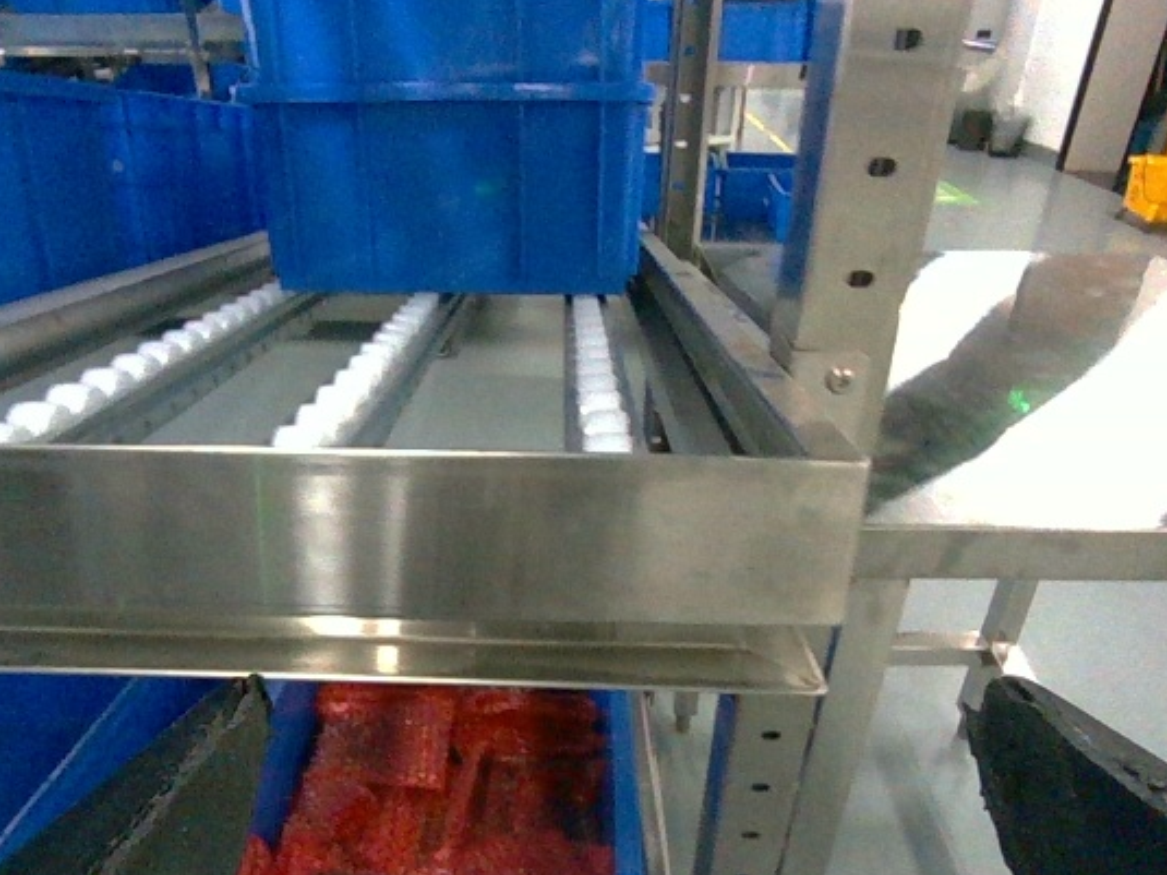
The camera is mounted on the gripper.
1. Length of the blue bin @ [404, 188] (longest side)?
31.5cm
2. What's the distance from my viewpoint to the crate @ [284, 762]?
84.2cm
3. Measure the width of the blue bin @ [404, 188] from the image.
16.3cm
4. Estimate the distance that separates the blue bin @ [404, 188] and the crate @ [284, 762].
54.2cm
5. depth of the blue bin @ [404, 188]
73.8cm
